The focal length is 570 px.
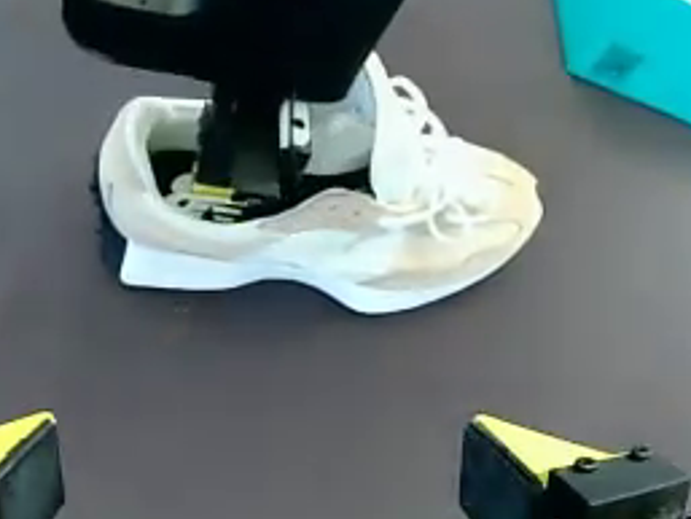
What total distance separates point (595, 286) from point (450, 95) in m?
0.20

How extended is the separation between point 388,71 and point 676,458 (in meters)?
0.41

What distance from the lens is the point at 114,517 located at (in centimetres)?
29.1

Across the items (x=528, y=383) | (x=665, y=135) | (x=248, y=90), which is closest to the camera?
(x=248, y=90)

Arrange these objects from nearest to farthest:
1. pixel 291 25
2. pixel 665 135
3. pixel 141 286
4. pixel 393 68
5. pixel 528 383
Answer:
pixel 291 25 → pixel 141 286 → pixel 528 383 → pixel 393 68 → pixel 665 135

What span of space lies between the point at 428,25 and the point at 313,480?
0.39m

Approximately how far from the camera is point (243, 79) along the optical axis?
0.19m

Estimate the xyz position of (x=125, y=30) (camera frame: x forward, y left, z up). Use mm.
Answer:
(165, 71, 75)

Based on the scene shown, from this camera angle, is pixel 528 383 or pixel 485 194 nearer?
pixel 485 194

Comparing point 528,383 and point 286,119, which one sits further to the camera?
point 528,383

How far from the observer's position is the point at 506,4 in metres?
0.52

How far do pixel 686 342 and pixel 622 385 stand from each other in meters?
0.09

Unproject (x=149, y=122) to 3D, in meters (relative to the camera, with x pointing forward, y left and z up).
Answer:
(0.270, 0.099, 0.070)

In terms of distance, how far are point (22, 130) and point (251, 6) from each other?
0.28 metres

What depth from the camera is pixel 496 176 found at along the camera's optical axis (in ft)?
1.16

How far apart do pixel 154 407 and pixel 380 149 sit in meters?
0.20

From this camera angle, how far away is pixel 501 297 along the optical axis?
1.318ft

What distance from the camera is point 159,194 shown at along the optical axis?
271 mm

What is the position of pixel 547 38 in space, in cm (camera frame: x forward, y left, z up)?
(52.0, -21.1, 21.8)

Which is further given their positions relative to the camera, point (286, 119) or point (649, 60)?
point (649, 60)

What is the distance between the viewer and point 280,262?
309 mm

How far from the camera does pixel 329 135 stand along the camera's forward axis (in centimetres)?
26.5

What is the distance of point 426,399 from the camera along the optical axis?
1.189 ft
